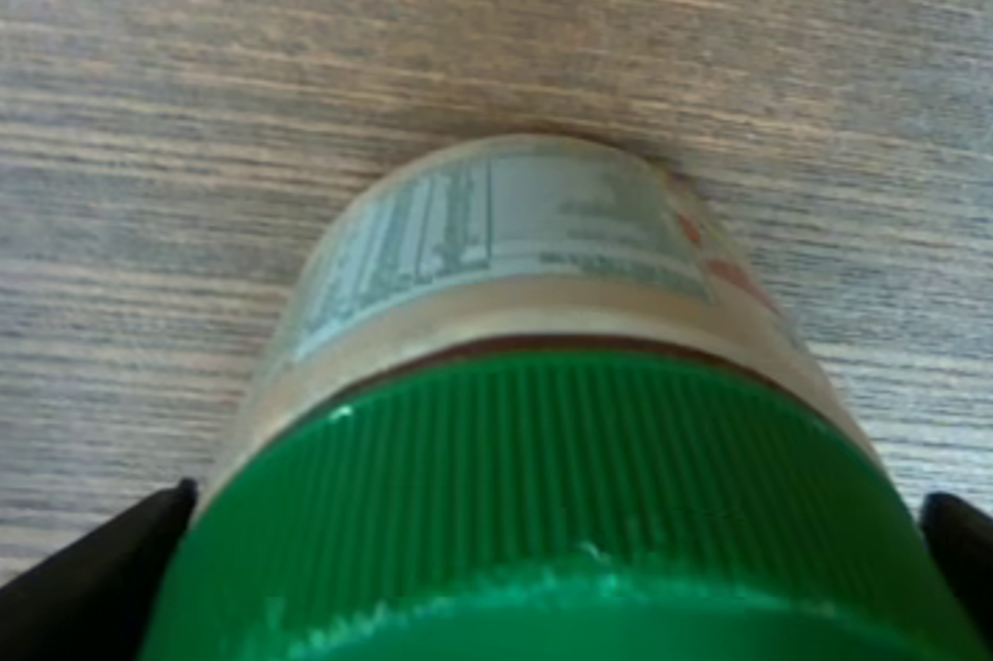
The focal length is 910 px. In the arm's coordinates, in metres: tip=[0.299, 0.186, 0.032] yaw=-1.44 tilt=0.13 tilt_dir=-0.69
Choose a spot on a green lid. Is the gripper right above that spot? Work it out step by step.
Green lid: pixel (556, 525)
Spot straight below the gripper: (530, 338)
Error right in the image ~ -0.003 m
Error up in the image ~ 0.026 m (measured parallel to the ground, though from here the point appears below the landing spot)
Image right, in the arm's axes = (cos(yaw), sin(yaw)) = (cos(-1.44), sin(-1.44)) = (0.130, -0.991)
Image up, in the arm's axes = (-sin(yaw), cos(yaw)) = (0.991, 0.130)
Move = error right * image right + error up * image up = -0.003 * (0.130, -0.991) + 0.026 * (0.991, 0.130) = (0.025, 0.006) m
New position = tip + move = (0.299, 0.186) + (0.025, 0.006) = (0.324, 0.192) m
Distance to move = sqrt(0.025**2 + 0.006**2) = 0.026 m
Lined up (within 0.02 m)? 0.026 >= 0.02, so no
